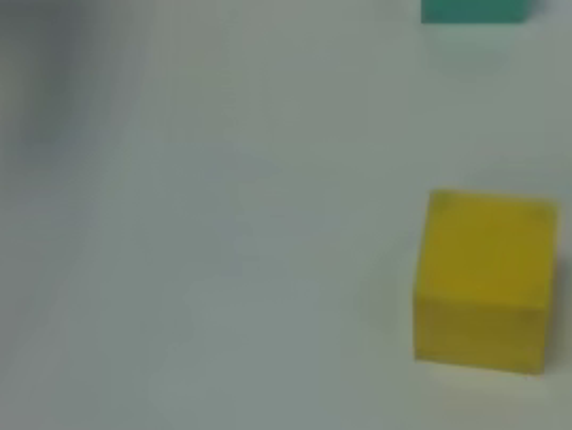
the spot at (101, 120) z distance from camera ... 474 millimeters.
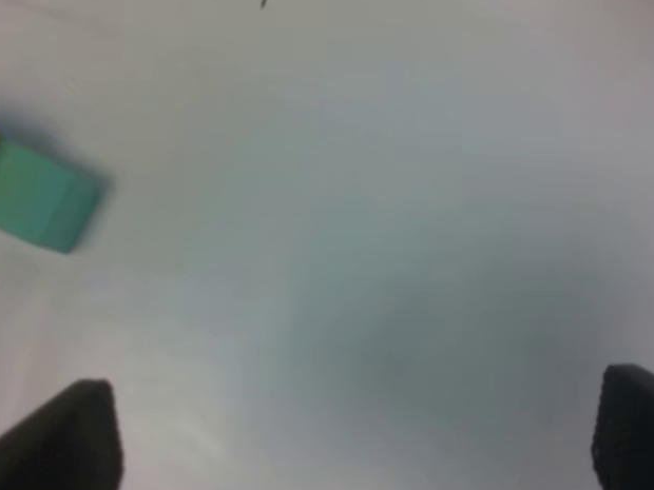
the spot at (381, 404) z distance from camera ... 323 millimeters.
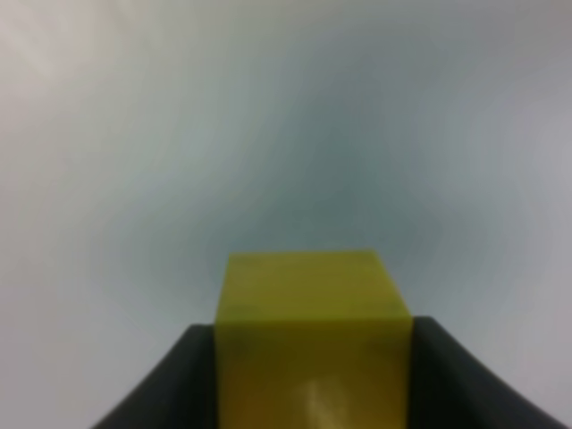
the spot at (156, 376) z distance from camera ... 93 millimeters.
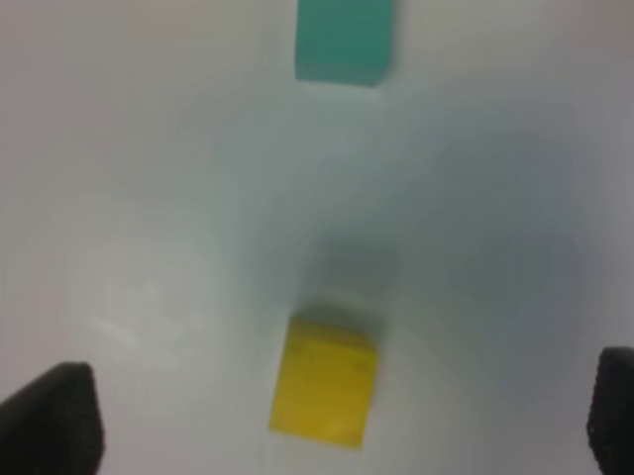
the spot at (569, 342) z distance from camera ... 282 millimeters.
